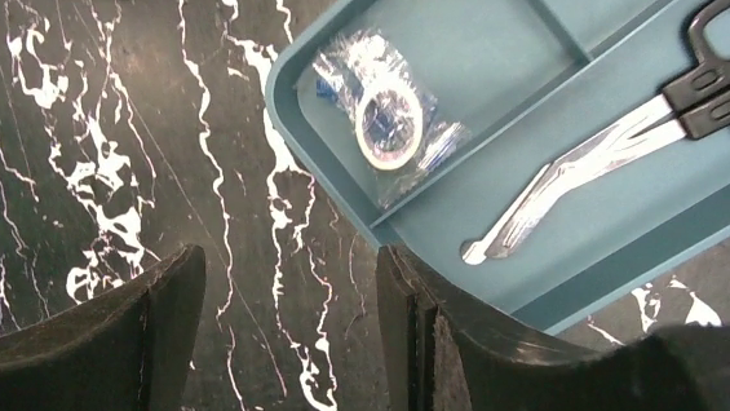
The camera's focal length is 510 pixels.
Turning the picture 90 degrees clockwise into portrait, which half would hold the scissors, the top or bottom?
[A] top
[B] bottom
B
If the gripper moved sideways into the scissors, which side of the gripper, left or right, would lead into the contact, as the camera sees it?
[A] left
[B] right
B
